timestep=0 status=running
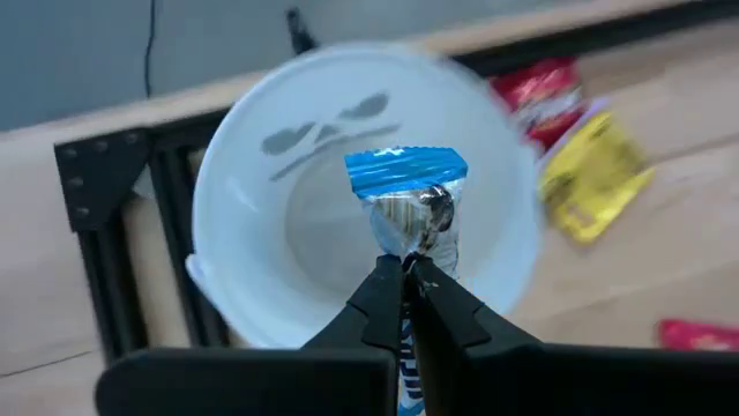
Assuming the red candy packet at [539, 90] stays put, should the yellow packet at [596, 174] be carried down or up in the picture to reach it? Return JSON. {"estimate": "up"}
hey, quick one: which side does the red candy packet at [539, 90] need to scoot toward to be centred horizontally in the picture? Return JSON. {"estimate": "left"}
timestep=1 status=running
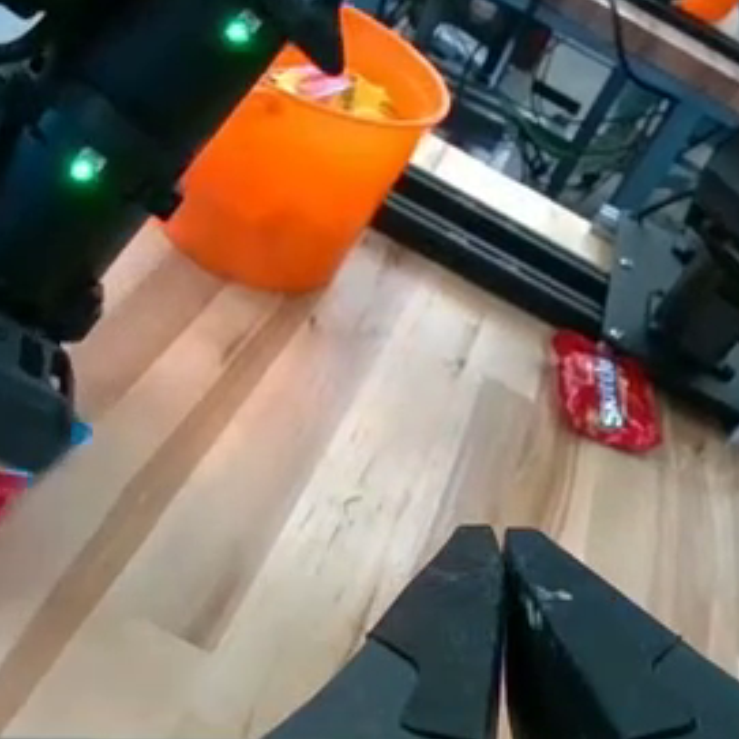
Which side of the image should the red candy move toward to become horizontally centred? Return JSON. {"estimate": "left"}
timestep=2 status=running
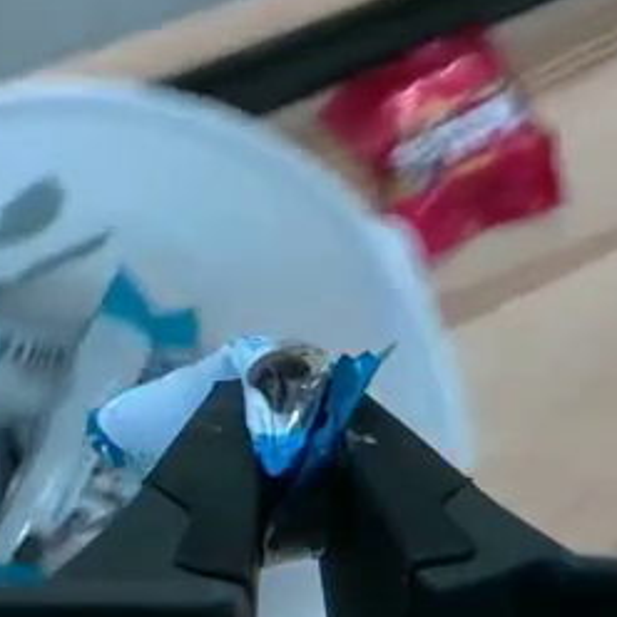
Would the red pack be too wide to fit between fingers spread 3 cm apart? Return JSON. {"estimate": true}
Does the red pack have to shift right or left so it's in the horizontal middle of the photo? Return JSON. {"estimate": "left"}
